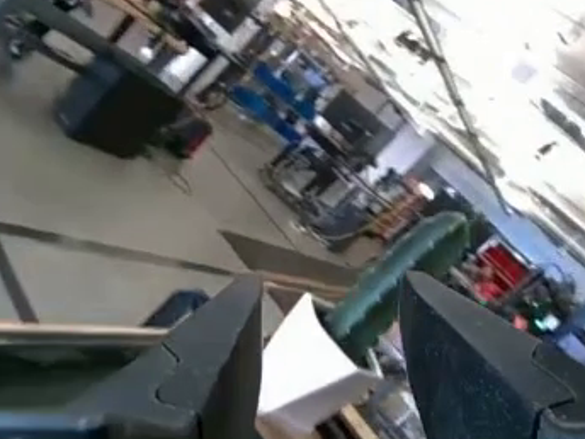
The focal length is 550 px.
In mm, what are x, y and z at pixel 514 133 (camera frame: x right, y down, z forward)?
(1980, -769, 4902)

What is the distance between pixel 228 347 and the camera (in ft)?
0.239

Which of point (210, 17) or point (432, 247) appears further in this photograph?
point (210, 17)

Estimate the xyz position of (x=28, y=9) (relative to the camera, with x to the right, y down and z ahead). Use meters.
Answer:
(-1.524, -1.210, 3.105)

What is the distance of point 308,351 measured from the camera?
2.259ft

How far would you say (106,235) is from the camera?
2.784 metres

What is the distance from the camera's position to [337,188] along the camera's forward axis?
5400 mm

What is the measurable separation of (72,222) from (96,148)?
3.714ft

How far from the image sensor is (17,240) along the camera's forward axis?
2.178 metres

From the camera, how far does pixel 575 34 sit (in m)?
3.949

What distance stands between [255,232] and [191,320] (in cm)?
453.9

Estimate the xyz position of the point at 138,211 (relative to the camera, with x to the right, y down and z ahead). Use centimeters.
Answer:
(-94.5, -4.8, 337.2)

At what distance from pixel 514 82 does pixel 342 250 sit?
222.8 centimetres

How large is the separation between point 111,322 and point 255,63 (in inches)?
136.58

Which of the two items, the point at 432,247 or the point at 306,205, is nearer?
the point at 432,247

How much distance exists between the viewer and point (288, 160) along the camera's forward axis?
18.091ft

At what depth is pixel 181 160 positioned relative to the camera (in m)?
4.669

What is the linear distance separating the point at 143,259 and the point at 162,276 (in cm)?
13.4

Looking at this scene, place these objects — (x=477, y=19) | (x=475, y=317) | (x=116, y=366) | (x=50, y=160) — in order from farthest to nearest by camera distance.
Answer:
(x=477, y=19) > (x=50, y=160) > (x=116, y=366) > (x=475, y=317)

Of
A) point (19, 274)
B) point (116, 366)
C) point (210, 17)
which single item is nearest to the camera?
point (116, 366)

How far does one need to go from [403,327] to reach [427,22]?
5.229 metres

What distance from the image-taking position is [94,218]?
282.3 cm

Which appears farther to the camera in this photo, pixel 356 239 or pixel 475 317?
pixel 356 239
